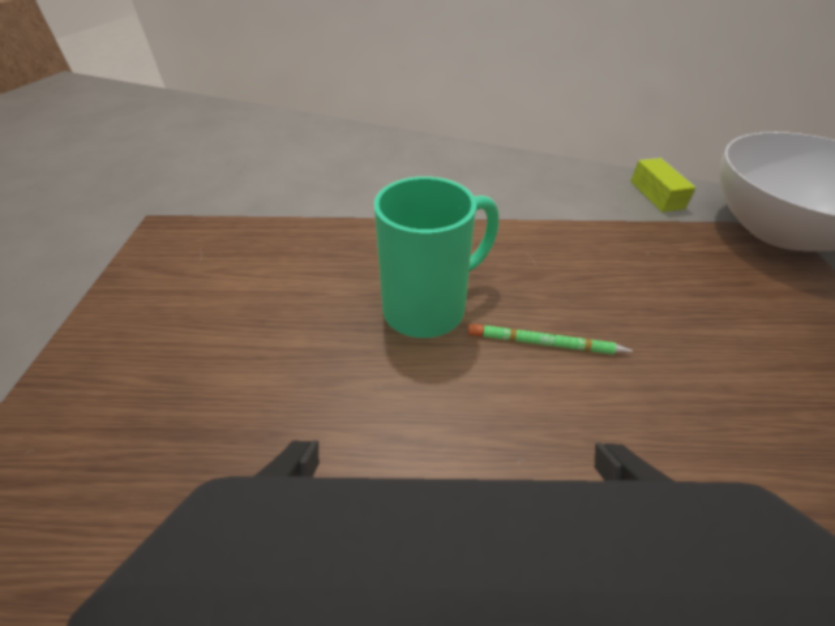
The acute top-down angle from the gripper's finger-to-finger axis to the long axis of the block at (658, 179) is 78 deg.
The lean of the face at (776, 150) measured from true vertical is 18 deg.
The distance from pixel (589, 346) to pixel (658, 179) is 24.1 cm.
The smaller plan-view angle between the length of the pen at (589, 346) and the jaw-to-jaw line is 9 deg.
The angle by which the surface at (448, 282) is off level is 90 deg.
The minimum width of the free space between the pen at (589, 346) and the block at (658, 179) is 20.9 cm.
